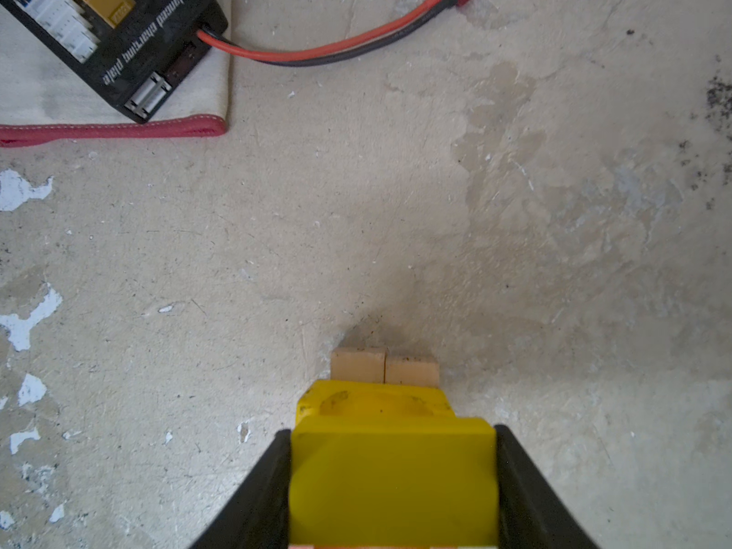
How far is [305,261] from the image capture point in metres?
0.16

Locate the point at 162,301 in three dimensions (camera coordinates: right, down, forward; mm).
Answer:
(-104, 13, 167)

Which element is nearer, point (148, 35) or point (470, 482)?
point (470, 482)

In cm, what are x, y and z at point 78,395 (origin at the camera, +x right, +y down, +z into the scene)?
(-14.5, 5.8, 16.8)

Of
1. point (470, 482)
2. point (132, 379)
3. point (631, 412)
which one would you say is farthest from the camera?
point (132, 379)

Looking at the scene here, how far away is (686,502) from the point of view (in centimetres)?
14.0

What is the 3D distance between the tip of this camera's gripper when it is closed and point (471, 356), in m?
0.08

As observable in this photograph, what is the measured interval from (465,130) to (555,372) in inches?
4.88

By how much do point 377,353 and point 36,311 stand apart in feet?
0.59

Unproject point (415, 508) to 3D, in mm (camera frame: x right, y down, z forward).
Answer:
(13, 58, 81)

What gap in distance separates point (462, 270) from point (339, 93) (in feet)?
0.36

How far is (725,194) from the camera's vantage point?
14.5 centimetres

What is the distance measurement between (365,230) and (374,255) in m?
0.01

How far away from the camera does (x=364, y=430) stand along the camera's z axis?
8.7cm

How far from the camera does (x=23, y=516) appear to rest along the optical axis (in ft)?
0.55

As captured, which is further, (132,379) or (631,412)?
(132,379)

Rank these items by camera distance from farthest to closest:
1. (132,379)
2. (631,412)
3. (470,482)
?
(132,379) > (631,412) > (470,482)

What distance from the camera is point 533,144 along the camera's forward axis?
0.15 m

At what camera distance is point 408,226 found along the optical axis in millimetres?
158

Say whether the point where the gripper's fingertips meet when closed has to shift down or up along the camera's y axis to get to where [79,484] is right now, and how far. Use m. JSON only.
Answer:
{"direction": "down", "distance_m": 0.049}

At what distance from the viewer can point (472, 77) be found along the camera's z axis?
6.28 inches

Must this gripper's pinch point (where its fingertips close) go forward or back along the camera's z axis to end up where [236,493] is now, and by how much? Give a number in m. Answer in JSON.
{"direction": "back", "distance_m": 0.021}

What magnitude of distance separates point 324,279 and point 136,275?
98 mm

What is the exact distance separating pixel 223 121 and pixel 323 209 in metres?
0.07

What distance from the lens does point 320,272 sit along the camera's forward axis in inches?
6.33

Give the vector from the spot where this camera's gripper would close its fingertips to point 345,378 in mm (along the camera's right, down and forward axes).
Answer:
(-14, -6, 48)
